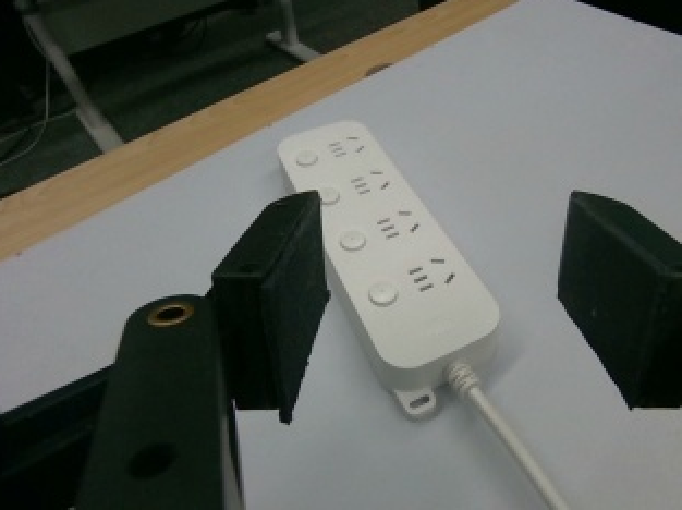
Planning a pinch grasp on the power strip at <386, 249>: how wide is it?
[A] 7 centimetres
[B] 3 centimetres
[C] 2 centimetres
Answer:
[A] 7 centimetres
